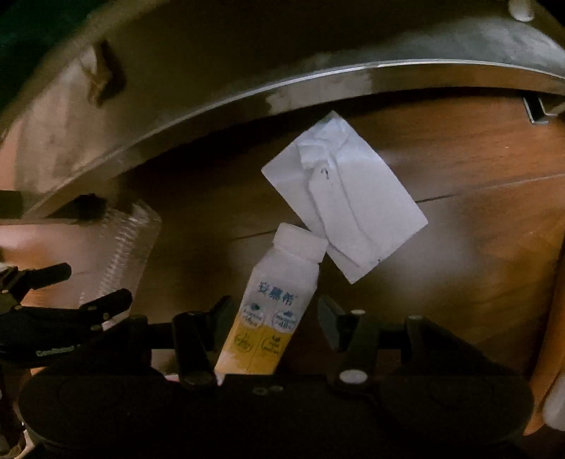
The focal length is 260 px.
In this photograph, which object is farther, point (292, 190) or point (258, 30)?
point (292, 190)

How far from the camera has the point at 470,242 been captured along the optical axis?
18.6 centimetres

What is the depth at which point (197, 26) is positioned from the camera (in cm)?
12.2

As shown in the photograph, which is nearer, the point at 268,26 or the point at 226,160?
the point at 268,26

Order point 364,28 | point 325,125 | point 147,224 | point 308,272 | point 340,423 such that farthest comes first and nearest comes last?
point 147,224
point 325,125
point 308,272
point 364,28
point 340,423

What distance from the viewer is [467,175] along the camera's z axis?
0.18m

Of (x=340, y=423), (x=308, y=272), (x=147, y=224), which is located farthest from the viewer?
(x=147, y=224)

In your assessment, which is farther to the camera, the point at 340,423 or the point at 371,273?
the point at 371,273

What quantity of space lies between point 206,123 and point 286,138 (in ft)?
0.32

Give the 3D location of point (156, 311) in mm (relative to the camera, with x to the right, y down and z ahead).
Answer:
(-132, 79, 261)

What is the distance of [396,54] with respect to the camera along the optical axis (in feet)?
0.32

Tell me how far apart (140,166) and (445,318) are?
34.7cm

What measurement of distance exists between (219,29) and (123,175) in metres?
0.21

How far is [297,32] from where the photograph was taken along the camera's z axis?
0.11 metres

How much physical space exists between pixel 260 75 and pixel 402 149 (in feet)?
0.46

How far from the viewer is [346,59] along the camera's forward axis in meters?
0.10

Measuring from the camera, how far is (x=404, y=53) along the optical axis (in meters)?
0.10

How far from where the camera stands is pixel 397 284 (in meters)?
0.20

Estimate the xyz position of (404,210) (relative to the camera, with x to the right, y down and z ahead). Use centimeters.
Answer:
(10.4, -2.4, 19.7)

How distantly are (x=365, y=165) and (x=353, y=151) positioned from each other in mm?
15

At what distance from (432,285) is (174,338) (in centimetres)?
20.4

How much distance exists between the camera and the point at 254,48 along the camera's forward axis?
0.12 metres

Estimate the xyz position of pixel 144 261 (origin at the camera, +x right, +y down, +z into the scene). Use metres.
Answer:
(-0.145, 0.024, 0.262)
